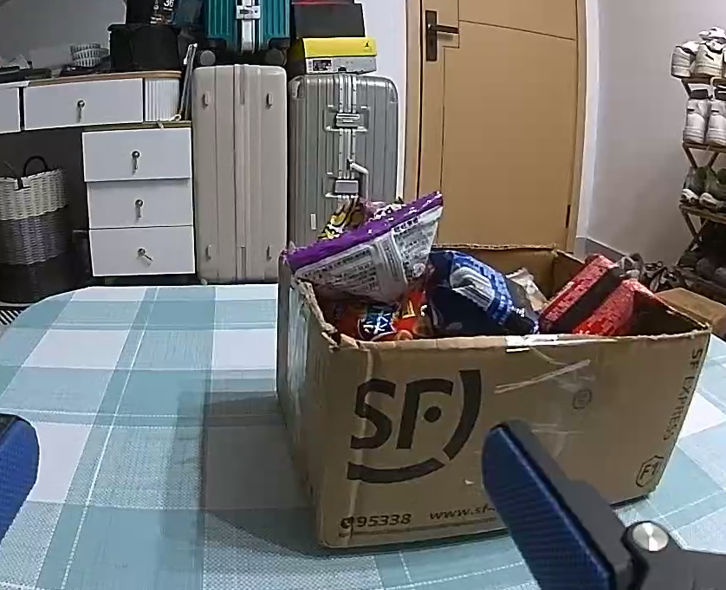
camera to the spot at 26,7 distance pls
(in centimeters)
Around 152.2 cm.
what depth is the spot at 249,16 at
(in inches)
Around 57.6 in.
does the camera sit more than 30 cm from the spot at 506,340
No.
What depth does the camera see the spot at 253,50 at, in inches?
Around 59.8 in.
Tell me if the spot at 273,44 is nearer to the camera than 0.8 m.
No.
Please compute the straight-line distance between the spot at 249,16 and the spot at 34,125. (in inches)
Around 29.6 in.
